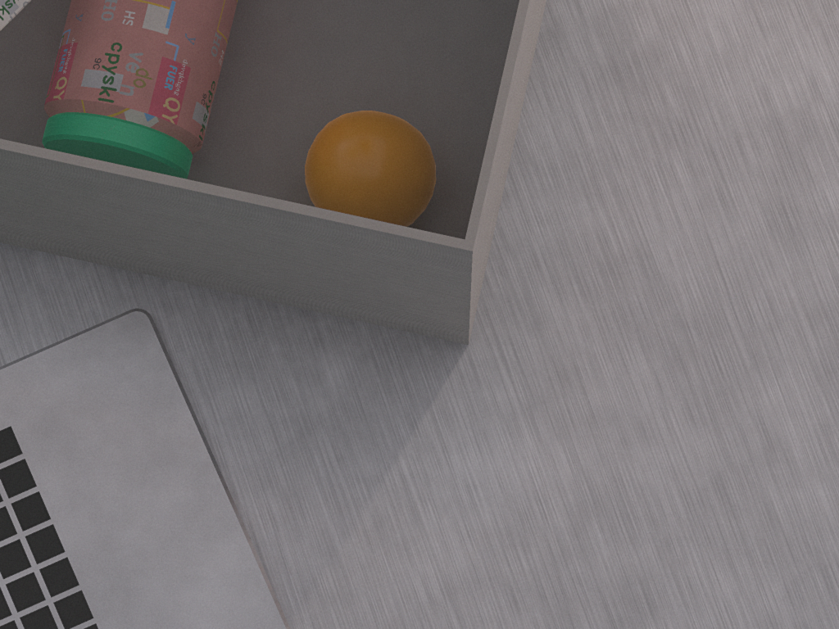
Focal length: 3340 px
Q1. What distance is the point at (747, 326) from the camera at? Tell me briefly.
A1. I'd estimate 1.77 m.

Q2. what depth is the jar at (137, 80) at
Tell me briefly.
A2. Estimated at 1.71 m.

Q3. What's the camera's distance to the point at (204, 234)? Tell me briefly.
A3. I'd say 1.65 m.

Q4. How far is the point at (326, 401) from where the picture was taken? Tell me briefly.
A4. Roughly 1.77 m from the viewpoint.

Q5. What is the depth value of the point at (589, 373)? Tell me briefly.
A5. Maybe 1.77 m.

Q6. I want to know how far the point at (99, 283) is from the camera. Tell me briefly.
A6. Roughly 1.78 m.

